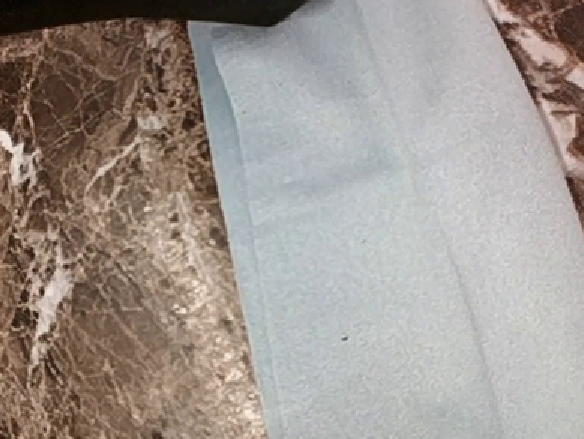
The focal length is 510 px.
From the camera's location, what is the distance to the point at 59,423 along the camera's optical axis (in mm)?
112

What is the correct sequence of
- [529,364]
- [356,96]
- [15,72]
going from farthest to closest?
[15,72], [356,96], [529,364]

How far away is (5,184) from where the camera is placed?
0.434ft

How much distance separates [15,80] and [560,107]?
149mm

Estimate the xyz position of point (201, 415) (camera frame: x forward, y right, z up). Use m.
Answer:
(0.103, -0.019, -0.042)

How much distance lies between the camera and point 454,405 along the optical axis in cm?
8.8

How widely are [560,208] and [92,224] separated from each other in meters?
0.105

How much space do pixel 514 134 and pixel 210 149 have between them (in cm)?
6.5

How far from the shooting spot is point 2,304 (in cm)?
12.4

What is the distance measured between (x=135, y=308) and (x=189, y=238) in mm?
21

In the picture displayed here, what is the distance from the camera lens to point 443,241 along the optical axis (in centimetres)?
9.5

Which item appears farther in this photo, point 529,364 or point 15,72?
point 15,72

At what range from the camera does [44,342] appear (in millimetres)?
118

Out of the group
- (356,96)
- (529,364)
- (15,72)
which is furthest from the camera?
(15,72)

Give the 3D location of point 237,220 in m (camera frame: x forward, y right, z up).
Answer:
(0.109, -0.011, 0.000)

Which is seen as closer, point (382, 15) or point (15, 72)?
point (382, 15)

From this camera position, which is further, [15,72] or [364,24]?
[15,72]

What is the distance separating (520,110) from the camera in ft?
0.313

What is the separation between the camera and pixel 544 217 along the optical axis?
0.090m

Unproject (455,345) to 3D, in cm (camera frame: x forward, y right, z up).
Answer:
(9.1, 3.1, -2.3)

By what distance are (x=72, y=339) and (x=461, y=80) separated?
10.7 cm

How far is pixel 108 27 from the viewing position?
0.132m

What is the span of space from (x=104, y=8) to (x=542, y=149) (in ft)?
0.298
